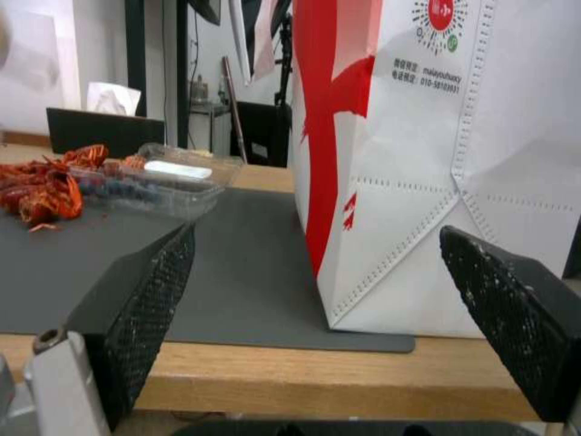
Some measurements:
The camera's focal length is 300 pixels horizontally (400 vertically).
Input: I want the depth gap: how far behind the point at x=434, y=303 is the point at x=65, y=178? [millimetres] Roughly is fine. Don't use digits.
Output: two hundred one millimetres
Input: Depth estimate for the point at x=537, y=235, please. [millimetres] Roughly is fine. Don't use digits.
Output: two hundred twenty-seven millimetres
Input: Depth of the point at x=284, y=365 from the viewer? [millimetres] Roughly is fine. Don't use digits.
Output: two hundred three millimetres
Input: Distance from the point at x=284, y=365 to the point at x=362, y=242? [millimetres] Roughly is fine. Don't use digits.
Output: eighty-eight millimetres
